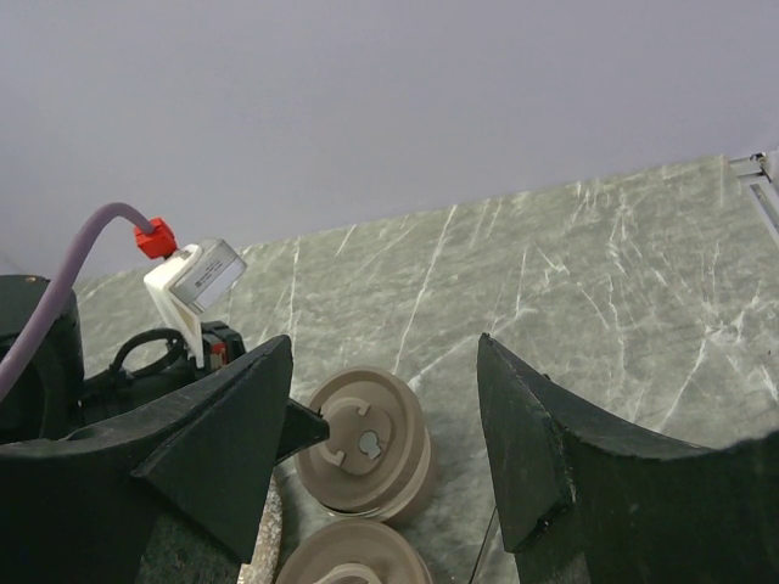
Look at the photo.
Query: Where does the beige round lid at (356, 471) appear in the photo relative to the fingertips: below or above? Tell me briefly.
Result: The beige round lid at (356, 471) appears below the fingertips in the photo.
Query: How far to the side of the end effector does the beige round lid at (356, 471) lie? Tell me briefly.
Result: Approximately 0.029 m to the left.
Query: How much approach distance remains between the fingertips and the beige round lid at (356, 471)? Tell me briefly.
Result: About 0.051 m.
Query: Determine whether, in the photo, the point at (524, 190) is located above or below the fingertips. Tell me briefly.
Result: The point at (524, 190) appears above the fingertips in the photo.
